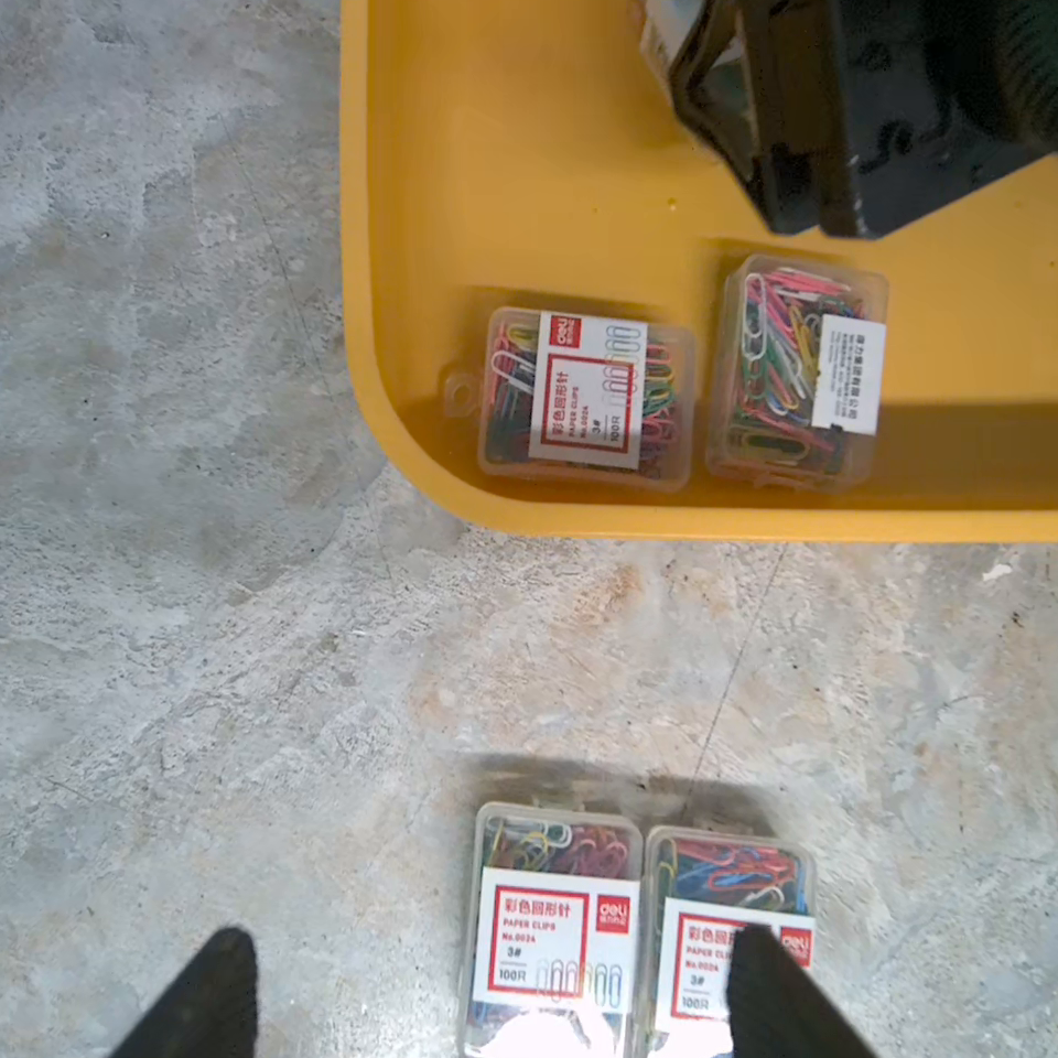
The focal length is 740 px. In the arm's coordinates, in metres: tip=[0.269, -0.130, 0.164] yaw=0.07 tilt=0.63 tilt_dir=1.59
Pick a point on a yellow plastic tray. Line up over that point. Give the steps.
Yellow plastic tray: pixel (528, 179)
Spot straight below the gripper: (471, 773)
Offset right in the picture ≈ 0.020 m
Offset up in the picture ≈ 0.200 m
Picture right, in the arm's axes = (cos(yaw), sin(yaw)) = (cos(0.07), sin(0.07)) = (0.998, 0.070)
Picture up, in the arm's axes = (-sin(yaw), cos(yaw)) = (-0.070, 0.998)
Move = offset right · picture right + offset up · picture up = 0.020 · (0.998, 0.070) + 0.200 · (-0.070, 0.998) = (0.006, 0.201) m
Target = tip + move = (0.269, -0.130) + (0.006, 0.201) = (0.275, 0.071) m
Length of the move = √(0.006² + 0.201²) = 0.201 m
Lined up already (within 0.02 m)? 0.201 ≥ 0.02, so no
